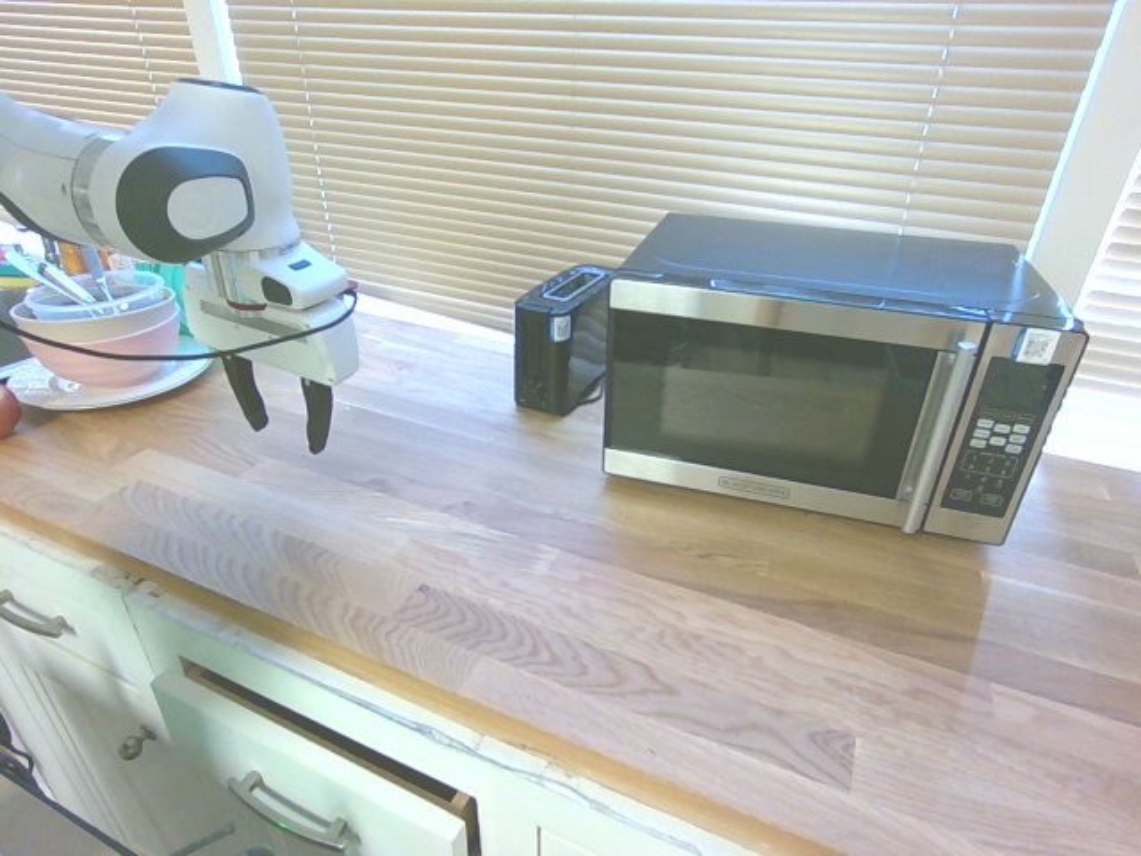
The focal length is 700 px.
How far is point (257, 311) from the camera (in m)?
0.646
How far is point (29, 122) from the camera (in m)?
0.523
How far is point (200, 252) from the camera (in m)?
0.543
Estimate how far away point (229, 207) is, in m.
0.546
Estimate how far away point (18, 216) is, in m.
0.551
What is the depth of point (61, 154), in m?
0.514
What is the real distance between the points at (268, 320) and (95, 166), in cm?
18.9
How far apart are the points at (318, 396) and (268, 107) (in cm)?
25.8
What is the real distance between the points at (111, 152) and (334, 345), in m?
0.214
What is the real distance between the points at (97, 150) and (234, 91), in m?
0.111
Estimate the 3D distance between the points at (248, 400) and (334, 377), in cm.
15.2
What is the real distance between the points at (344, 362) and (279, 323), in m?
0.073
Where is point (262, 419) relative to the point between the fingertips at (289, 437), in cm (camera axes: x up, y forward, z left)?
1.9, 1.3, 3.4
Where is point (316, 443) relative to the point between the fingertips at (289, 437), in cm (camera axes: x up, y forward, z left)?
-0.5, -3.2, -4.0
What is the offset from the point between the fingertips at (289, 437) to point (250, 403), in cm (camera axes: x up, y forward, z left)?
3.6, -0.9, 3.8
